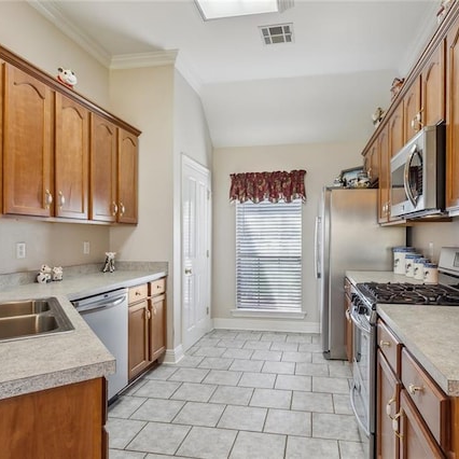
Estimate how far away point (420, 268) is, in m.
2.79
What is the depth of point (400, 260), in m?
3.22
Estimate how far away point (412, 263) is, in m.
2.97
